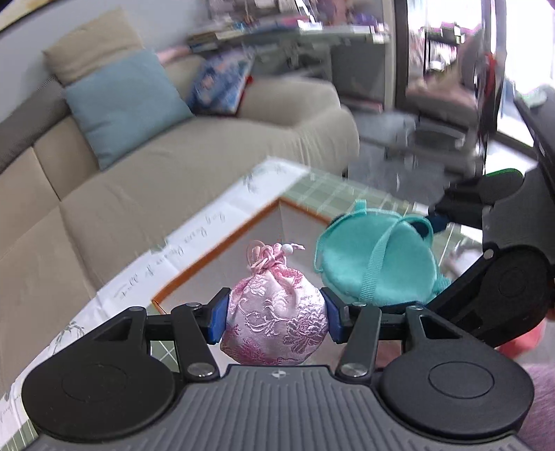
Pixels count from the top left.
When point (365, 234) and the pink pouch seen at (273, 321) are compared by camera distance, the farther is point (365, 234).
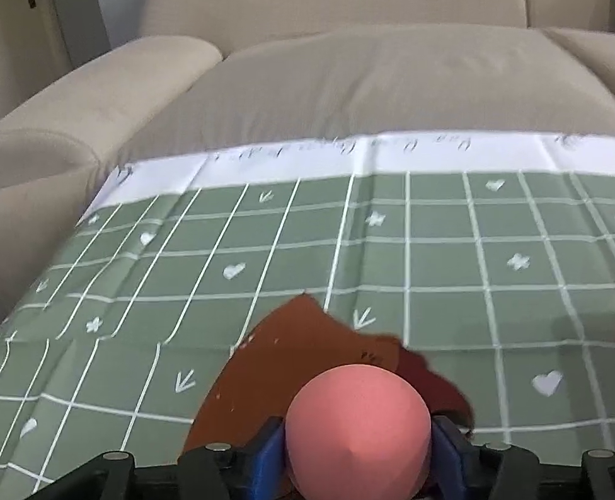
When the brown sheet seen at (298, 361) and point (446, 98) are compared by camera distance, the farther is point (446, 98).
